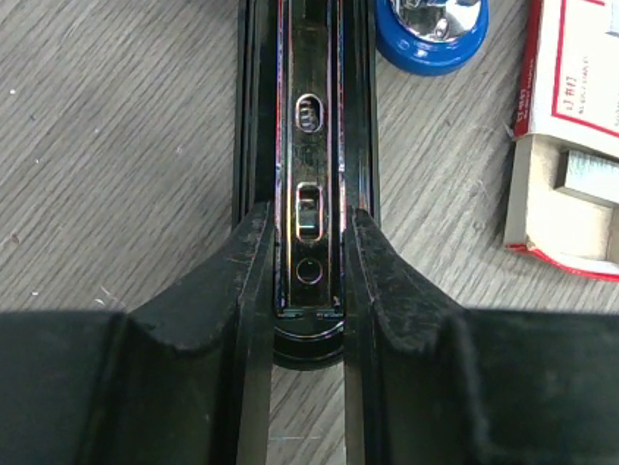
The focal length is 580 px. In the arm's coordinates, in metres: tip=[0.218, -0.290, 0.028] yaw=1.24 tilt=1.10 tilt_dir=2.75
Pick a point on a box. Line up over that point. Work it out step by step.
Box: at (588, 57)
Where the gripper would land: (299, 222)
Gap right in the picture: about 0.085 m
Gap up in the picture: about 0.049 m
Picture right, in the arm's axes = (cos(yaw), sin(yaw)) = (cos(1.24), sin(1.24)) = (0.325, 0.946)
Picture up, in the arm's axes = (-sin(yaw), cos(yaw)) = (-0.946, 0.325)
Move = gap right * picture right + gap up * picture up = 0.085 * (0.325, 0.946) + 0.049 * (-0.946, 0.325) = (-0.019, 0.096) m
Goal = tip + move = (0.218, -0.290) + (-0.019, 0.096) = (0.199, -0.194) m
Distance to move = sqrt((-0.019)^2 + 0.096^2) = 0.098 m
Already lined up (within 0.02 m)? 0.098 >= 0.02, so no
